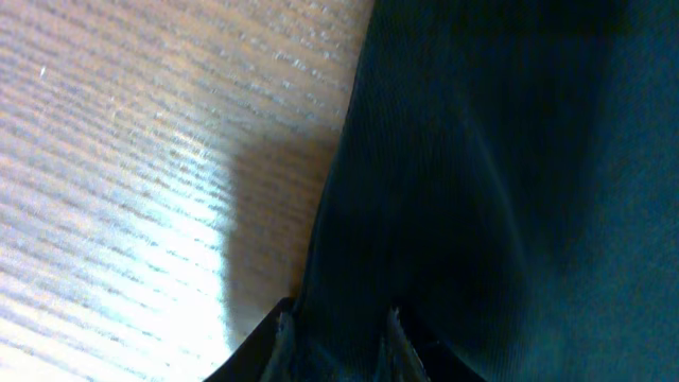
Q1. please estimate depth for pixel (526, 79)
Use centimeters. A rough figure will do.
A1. 8cm

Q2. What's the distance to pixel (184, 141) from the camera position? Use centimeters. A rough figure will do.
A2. 8cm

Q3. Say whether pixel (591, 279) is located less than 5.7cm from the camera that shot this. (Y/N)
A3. N

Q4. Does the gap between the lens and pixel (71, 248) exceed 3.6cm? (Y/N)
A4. Y

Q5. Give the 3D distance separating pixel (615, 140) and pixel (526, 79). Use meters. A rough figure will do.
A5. 0.03m

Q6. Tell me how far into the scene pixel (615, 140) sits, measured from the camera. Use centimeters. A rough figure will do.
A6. 8cm

